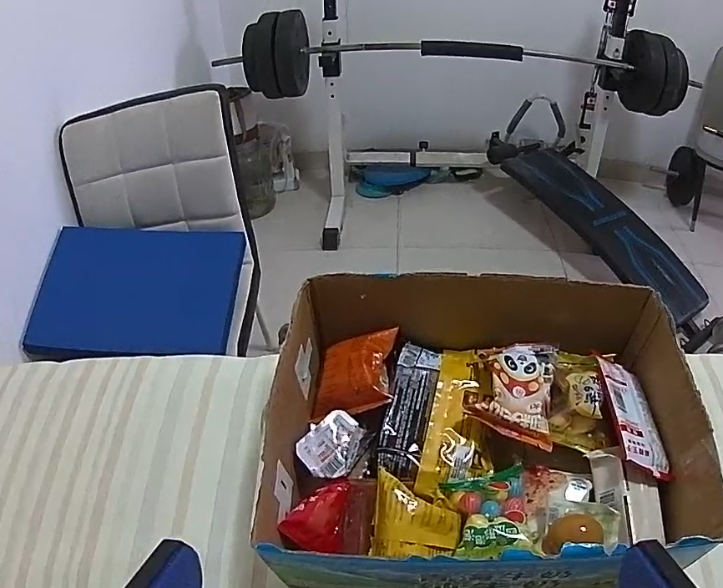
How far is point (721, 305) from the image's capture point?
1.632 m

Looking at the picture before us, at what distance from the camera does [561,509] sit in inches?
13.42

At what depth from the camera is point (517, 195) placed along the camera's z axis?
217.8 cm

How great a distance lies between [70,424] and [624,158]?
240.3 centimetres

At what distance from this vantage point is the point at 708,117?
5.729 feet

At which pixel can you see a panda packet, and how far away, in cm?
(520, 393), 39.4 cm

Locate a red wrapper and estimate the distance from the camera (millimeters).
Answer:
(321,516), 343 millimeters

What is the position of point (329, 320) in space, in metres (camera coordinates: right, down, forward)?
(-0.029, 0.024, 0.471)

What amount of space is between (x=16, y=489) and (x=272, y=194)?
6.524ft

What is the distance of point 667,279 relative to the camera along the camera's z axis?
5.021ft

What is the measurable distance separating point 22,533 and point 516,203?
2.099 meters

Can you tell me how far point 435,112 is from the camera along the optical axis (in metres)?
2.194

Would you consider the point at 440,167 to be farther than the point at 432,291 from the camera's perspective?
Yes

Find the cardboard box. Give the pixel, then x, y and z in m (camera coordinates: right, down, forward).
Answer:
[689,402], at (0.252, 0.073, 0.338)

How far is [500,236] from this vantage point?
198.3 centimetres

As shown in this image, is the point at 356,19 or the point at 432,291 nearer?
the point at 432,291

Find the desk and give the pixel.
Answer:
(70, 461)

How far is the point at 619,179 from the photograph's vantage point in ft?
7.306

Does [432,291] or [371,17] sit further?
[371,17]

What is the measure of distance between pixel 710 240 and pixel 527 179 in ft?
2.968

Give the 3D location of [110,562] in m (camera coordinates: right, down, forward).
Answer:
(-0.224, 0.219, 0.370)

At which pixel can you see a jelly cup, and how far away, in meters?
(578, 529), 0.321 meters

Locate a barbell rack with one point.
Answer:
[462, 50]
